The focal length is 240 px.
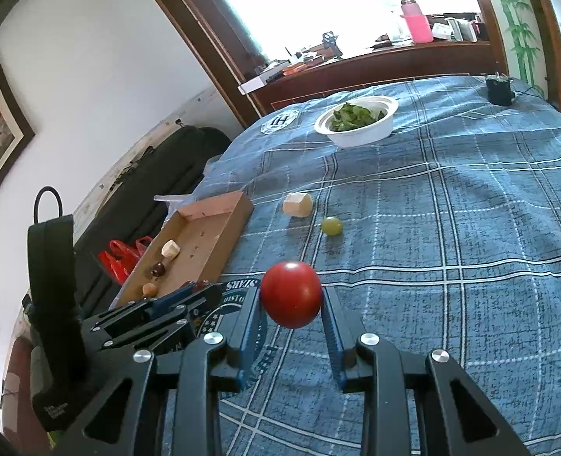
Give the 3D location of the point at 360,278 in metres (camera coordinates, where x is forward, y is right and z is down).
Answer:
(0.207, 0.073, 0.046)

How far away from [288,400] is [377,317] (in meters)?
0.100

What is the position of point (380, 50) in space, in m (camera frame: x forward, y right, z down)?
(0.577, 0.320, -0.589)

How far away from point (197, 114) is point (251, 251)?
1.484m

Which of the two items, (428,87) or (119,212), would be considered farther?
(119,212)

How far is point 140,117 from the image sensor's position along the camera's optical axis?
1.208 meters

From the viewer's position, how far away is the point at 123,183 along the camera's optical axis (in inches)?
45.16

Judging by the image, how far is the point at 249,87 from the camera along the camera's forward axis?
1053mm

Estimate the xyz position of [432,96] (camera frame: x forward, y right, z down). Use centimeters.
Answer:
(36.7, 31.3, -27.8)

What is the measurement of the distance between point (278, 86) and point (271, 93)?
3.34 inches

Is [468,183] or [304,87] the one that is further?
[304,87]

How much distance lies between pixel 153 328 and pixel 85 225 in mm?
1451

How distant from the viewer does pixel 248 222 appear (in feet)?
1.210

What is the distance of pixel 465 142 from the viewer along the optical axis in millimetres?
244

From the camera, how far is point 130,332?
0.119 m

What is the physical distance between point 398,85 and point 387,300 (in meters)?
0.541

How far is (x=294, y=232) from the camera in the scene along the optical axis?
0.982ft

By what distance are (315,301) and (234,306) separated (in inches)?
6.88

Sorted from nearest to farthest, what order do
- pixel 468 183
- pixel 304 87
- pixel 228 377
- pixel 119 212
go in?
pixel 228 377, pixel 468 183, pixel 304 87, pixel 119 212

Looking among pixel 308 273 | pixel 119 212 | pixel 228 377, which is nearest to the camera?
pixel 228 377

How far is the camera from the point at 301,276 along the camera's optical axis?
110mm

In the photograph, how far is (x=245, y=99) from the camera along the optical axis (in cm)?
139.2

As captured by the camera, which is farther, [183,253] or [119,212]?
[119,212]
